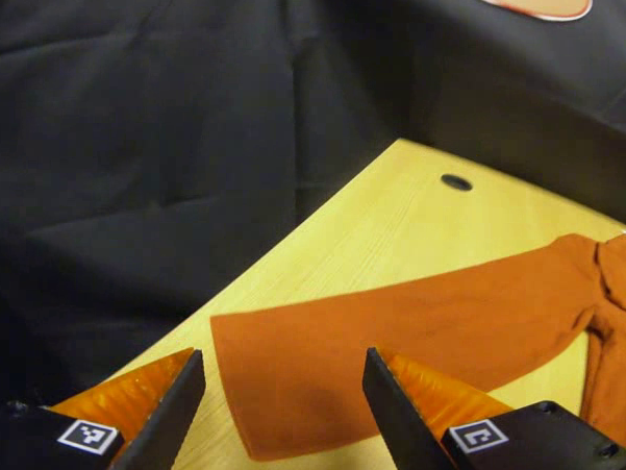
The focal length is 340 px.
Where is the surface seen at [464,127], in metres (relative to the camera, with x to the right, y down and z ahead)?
(0.277, -0.215, 0.530)

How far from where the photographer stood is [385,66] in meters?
0.519

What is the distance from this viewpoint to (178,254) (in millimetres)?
644

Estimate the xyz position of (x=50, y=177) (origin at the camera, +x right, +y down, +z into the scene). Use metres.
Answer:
(-0.449, -0.107, 0.434)

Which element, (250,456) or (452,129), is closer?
(250,456)

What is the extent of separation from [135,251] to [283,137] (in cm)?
39.1

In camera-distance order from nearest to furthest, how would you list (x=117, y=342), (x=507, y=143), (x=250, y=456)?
(x=250, y=456) → (x=507, y=143) → (x=117, y=342)

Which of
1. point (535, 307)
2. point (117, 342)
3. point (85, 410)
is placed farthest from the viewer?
point (117, 342)

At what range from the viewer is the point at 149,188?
54.3 cm

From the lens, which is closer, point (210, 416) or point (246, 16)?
point (210, 416)

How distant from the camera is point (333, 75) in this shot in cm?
55.9

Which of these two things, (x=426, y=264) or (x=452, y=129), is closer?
(x=426, y=264)

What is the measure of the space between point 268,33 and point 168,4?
0.190 m

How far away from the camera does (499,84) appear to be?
17.13 inches

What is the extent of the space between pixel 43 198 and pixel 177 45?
0.384 metres

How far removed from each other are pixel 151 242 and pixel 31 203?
25.7cm

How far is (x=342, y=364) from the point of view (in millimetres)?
216

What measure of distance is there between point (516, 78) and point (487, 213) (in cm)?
26.4

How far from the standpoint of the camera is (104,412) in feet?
0.258

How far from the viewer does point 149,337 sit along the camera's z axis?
0.720 metres

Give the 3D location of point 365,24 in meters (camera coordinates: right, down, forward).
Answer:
(0.100, -0.418, 0.474)

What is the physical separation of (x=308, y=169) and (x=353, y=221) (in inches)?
13.28

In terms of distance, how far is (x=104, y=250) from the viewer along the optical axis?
1.831 ft
